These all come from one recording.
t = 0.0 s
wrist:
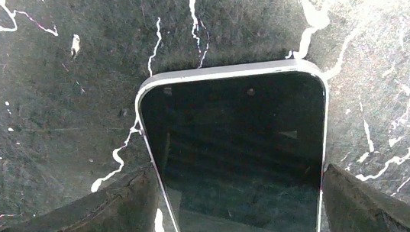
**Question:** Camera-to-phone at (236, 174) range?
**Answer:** About 14.6 centimetres.

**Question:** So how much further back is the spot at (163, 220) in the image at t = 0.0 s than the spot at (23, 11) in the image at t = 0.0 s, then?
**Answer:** About 5.2 centimetres.

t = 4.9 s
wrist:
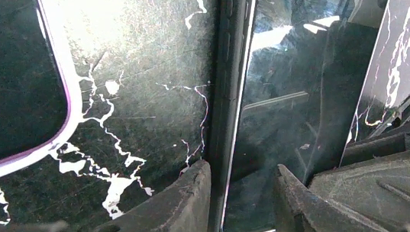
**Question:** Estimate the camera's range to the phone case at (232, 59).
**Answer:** About 12.7 centimetres.

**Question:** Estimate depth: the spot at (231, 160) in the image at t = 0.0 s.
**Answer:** About 14.2 centimetres.

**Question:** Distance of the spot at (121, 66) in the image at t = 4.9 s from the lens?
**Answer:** About 11.0 centimetres.

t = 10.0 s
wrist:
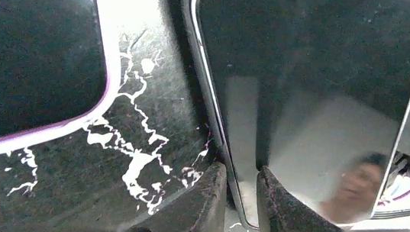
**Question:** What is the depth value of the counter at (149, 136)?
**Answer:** About 12.4 centimetres.

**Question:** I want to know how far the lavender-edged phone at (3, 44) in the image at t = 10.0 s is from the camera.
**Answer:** About 7.4 centimetres.

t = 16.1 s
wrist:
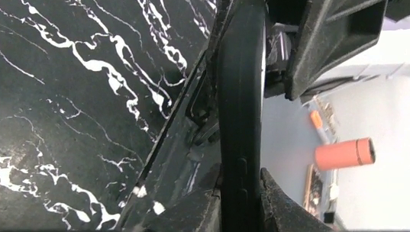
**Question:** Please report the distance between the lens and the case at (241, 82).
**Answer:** About 8.9 centimetres.

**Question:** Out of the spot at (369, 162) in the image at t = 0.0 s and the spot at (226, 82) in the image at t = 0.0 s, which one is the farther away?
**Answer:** The spot at (369, 162) in the image at t = 0.0 s.

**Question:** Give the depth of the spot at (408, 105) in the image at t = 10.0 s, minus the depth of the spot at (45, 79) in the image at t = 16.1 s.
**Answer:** -19.2 centimetres.

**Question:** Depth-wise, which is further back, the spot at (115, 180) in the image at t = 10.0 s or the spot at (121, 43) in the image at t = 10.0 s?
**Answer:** The spot at (115, 180) in the image at t = 10.0 s.

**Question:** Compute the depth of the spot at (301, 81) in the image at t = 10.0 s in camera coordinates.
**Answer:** About 11.2 centimetres.

